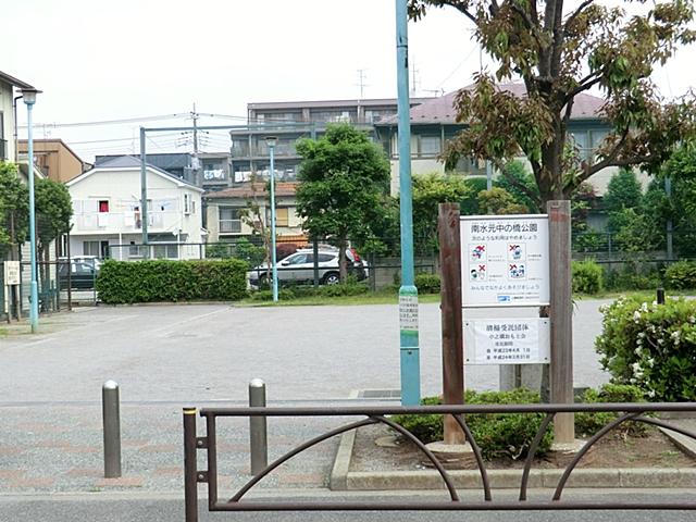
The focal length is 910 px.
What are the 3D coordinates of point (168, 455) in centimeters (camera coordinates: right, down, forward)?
(-165, 178, 828)

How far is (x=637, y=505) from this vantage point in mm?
5340

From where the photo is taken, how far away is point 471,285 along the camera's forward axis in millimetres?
7289

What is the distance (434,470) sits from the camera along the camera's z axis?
703 centimetres

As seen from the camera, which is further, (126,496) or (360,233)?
(360,233)

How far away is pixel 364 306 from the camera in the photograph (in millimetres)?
29109

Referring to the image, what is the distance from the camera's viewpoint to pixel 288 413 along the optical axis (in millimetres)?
5176

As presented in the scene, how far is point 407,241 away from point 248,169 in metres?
63.5

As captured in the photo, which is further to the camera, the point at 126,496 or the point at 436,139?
the point at 436,139

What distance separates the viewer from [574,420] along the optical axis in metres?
7.75

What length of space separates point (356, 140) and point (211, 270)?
7.08 metres

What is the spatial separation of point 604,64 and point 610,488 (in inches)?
138

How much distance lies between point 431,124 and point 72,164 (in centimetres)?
3098

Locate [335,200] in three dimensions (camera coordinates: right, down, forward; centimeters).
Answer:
(-45, -218, 3269)

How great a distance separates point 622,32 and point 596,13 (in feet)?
1.56

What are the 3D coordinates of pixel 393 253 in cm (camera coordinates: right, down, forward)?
(173, -27, 3481)

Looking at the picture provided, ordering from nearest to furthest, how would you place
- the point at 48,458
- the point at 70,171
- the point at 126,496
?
the point at 126,496 → the point at 48,458 → the point at 70,171

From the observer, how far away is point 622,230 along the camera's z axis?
3497cm

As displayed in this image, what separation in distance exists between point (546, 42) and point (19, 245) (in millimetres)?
21838

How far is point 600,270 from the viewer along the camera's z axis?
31.9m

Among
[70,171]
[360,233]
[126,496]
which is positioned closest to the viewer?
[126,496]

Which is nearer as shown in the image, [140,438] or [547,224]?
[547,224]

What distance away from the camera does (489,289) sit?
7289mm
